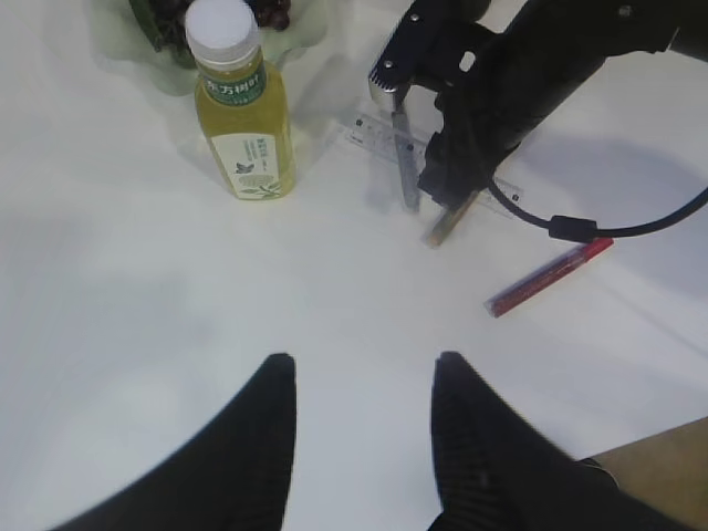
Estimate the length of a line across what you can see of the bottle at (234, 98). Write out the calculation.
Physical size ≈ 6.0 cm
Endpoints: (196, 104), (284, 92)
Apparent size = √((284 - 196)² + (104 - 92)²) = 89 px
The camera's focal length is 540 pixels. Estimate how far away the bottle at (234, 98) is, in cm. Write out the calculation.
Distance = focal length · physical size / apparent size = 540 · 6.0 / 89 = 36.4 cm
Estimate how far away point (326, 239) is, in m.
0.488
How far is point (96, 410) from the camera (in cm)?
43.8
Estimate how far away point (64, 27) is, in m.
0.534
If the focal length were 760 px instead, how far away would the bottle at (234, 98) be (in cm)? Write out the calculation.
Distance = focal length · physical size / apparent size = 760 · 6.0 / 89 = 51.2 cm
